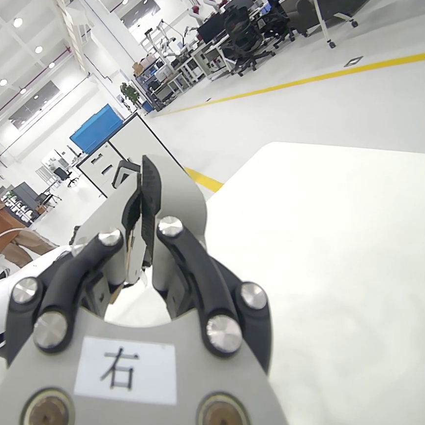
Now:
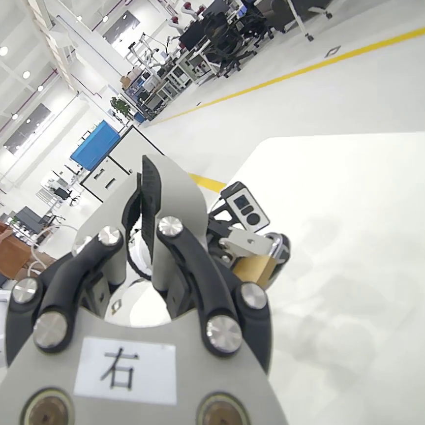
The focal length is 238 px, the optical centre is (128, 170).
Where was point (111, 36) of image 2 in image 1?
[129, 19]
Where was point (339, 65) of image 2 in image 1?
[357, 76]
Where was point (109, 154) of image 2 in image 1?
[109, 140]
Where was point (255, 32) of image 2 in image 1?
[276, 32]
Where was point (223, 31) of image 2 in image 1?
[243, 27]
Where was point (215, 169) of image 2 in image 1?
[216, 168]
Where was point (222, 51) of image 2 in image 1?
[240, 48]
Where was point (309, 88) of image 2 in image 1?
[323, 96]
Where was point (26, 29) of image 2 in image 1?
[43, 3]
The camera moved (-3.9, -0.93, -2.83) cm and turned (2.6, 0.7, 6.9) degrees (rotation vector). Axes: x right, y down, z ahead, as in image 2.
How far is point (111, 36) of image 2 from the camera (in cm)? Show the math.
Same point in image 1: (129, 19)
Lens distortion: small
Corrected for the turn = (129, 19) rotated by (-2.6, -0.7, -6.9) degrees = (109, 35)
Shift in x = 109 - 111 = -2 px, too small to triangulate
Depth: about 631.5 cm
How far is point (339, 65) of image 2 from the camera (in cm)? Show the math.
Same point in image 1: (357, 76)
Lens distortion: too large to triangulate
Depth: about 183.6 cm
